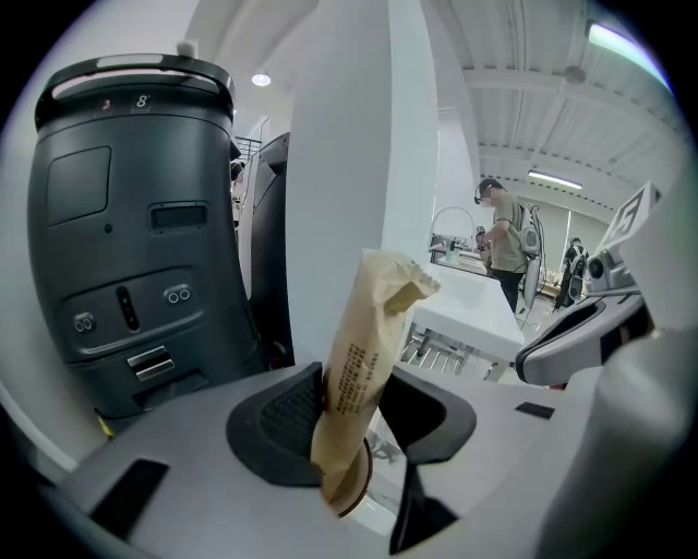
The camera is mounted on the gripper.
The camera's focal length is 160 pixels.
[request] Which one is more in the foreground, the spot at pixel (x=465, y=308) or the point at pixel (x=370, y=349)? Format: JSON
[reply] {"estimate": "point at pixel (x=370, y=349)"}
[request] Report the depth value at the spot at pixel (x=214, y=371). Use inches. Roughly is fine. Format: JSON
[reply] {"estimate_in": 13}
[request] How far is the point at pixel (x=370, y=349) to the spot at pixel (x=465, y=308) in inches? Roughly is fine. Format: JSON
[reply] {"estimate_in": 19}
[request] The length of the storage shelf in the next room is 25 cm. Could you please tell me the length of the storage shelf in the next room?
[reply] The storage shelf in the next room is 25 cm long.
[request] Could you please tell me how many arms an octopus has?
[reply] An octopus has eight arms.
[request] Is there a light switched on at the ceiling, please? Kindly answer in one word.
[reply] Yes
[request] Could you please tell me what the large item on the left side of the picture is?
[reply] It is a big dark grey machine with a rounded body and several panels on its front.
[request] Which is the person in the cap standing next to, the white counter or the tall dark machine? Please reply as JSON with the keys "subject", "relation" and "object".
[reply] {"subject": "person in the cap", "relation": "next to", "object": "white counter"}
